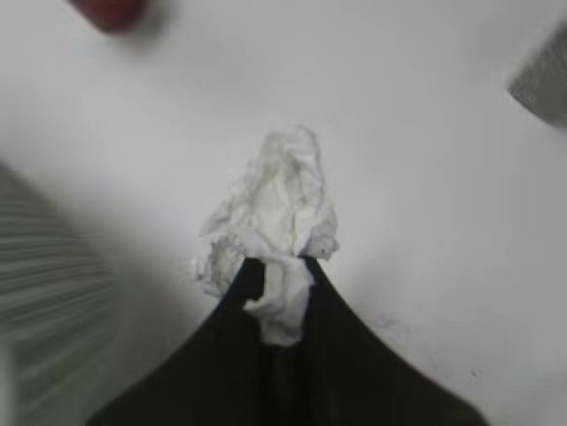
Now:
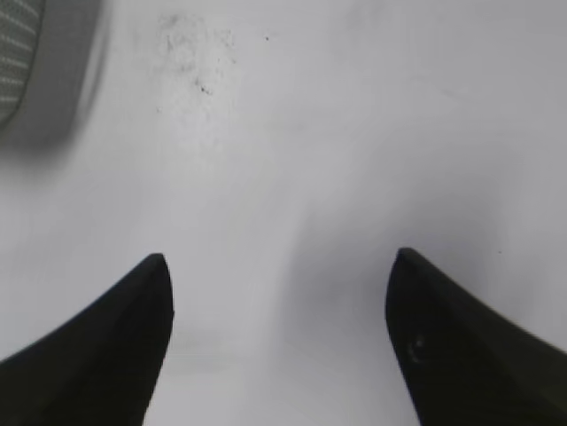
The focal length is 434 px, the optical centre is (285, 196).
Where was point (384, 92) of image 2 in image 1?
out of view
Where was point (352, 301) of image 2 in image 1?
out of view
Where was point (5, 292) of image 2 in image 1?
out of view
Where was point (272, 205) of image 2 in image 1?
out of view
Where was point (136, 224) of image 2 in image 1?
out of view
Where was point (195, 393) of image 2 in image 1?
out of view
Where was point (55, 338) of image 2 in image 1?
on the gripper
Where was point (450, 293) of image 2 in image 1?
on the gripper
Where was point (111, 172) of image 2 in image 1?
out of view
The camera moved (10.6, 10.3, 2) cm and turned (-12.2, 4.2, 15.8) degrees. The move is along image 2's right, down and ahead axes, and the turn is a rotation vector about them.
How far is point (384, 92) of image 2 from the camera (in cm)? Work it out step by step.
Match in image 1: out of view, so can't triangulate
Depth by eye ≈ 25.1 cm
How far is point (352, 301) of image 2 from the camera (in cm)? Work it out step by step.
Match in image 1: out of view, so can't triangulate
Depth by eye ≈ 26.2 cm
